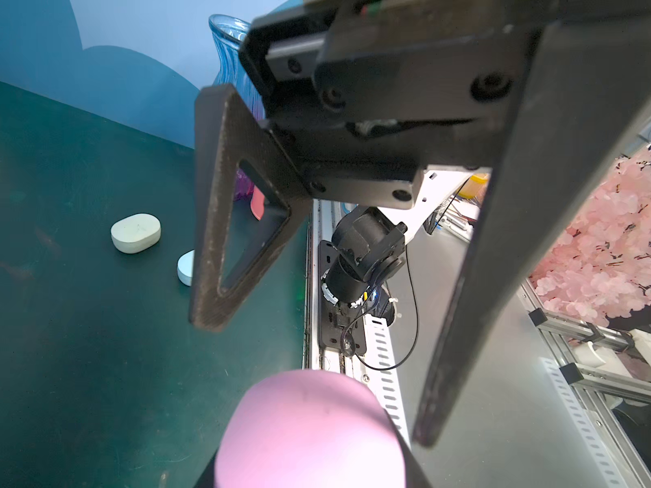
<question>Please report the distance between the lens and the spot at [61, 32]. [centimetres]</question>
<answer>45.2 centimetres</answer>
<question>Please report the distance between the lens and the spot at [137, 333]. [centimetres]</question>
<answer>27.9 centimetres</answer>
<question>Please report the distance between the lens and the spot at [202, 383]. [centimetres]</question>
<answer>27.4 centimetres</answer>
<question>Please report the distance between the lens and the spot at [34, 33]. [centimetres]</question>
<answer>44.9 centimetres</answer>
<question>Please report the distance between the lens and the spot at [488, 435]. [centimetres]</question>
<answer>38.4 centimetres</answer>
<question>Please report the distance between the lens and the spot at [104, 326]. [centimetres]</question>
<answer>26.9 centimetres</answer>
